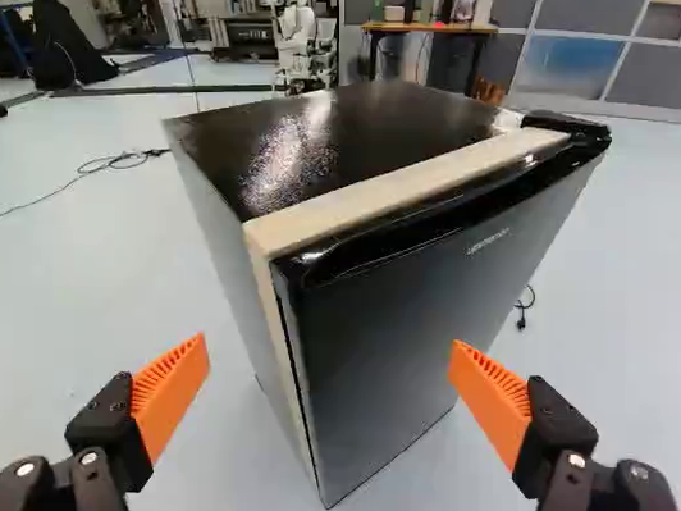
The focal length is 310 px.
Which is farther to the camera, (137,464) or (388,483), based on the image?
(388,483)

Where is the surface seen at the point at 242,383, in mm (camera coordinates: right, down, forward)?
(-315, 413, 942)

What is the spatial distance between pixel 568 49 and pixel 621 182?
1.661m

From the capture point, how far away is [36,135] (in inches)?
110.07

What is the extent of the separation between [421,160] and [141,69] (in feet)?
21.010

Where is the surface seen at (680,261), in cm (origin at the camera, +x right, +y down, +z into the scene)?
(164.1, 3.2, 147.9)

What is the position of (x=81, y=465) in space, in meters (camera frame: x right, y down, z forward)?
(-0.085, 0.068, 0.090)

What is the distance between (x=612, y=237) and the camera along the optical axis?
1.626 meters

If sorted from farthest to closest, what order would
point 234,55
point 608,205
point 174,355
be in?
point 234,55
point 608,205
point 174,355

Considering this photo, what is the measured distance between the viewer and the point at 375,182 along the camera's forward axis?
12.30 inches

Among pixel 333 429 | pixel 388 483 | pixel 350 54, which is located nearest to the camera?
pixel 333 429

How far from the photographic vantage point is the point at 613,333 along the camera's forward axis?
1.144 meters

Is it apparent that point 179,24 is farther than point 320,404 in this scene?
Yes

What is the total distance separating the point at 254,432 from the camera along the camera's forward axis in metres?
0.823

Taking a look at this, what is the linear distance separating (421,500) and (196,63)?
21.802 ft

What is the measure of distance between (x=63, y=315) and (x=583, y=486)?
5.259ft

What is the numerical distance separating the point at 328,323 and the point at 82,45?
5.976m

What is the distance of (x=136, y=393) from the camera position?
12.0 centimetres

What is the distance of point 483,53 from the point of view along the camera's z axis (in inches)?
121.25

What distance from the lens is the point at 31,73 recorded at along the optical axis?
4083 mm

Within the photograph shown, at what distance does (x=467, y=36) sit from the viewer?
9.365 feet

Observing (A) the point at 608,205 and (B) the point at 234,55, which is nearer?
(A) the point at 608,205

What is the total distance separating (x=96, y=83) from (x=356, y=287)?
5903 mm
